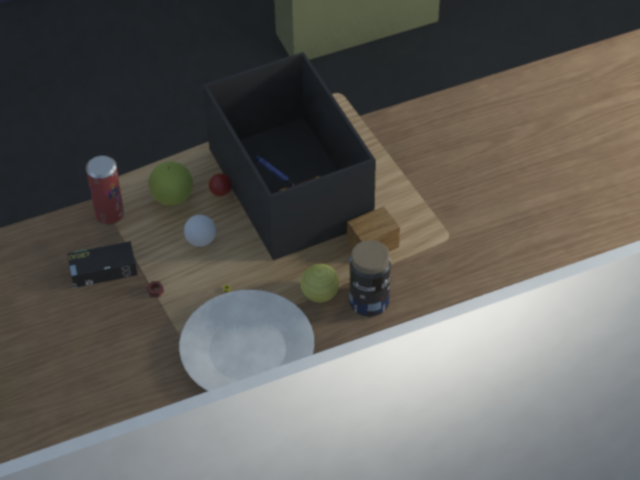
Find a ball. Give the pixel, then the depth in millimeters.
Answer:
(220,184), 2717 millimeters

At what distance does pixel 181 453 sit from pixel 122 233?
2.094 feet

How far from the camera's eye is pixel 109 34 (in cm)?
406.6

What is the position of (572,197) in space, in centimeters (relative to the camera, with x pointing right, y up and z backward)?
(46.3, 7.8, -273.9)

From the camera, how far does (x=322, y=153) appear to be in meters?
2.810

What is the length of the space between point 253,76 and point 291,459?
76.9 cm

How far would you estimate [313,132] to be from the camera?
2842 millimetres

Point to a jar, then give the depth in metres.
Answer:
(369, 278), 2.481 metres

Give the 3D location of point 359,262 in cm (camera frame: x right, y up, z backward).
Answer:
(6.5, -3.7, -247.6)

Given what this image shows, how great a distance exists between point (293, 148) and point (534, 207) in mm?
466

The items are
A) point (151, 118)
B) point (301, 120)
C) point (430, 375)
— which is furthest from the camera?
point (151, 118)

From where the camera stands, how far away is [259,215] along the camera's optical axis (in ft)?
8.632

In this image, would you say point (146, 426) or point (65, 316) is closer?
point (146, 426)

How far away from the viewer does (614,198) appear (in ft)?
8.977

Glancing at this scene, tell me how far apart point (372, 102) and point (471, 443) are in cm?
155.9

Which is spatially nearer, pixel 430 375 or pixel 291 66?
pixel 430 375

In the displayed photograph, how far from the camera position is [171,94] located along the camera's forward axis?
3.916 m

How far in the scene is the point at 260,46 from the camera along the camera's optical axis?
402.9cm

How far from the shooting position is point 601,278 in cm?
227.8
